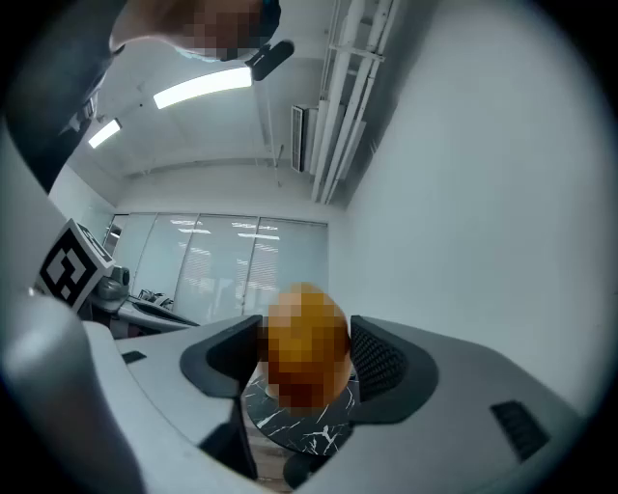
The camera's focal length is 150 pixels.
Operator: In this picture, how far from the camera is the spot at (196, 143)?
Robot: 197.9 cm.
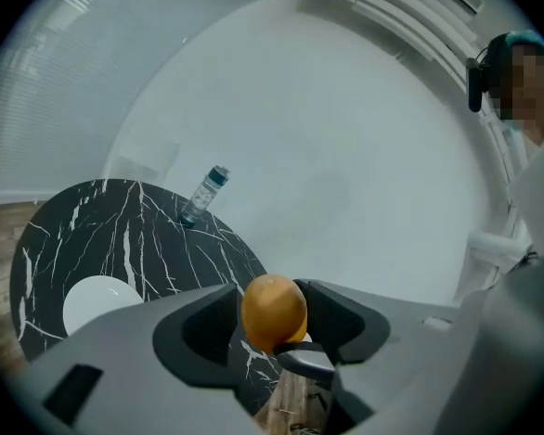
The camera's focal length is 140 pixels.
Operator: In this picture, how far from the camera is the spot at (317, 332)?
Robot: 9.4 cm.
